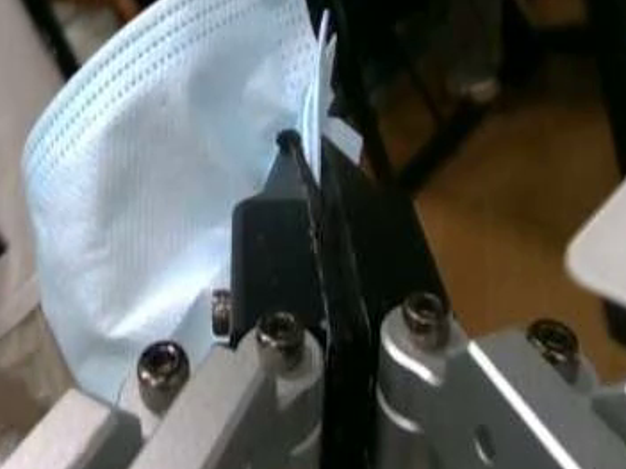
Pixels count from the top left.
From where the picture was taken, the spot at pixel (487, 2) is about 78 in away.
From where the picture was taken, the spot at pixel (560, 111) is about 78 in away.
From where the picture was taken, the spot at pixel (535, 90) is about 84 in away.
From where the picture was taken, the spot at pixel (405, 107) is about 96 in away.
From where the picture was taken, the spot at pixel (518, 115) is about 82 in away.
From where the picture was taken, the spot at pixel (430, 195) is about 79 in away.
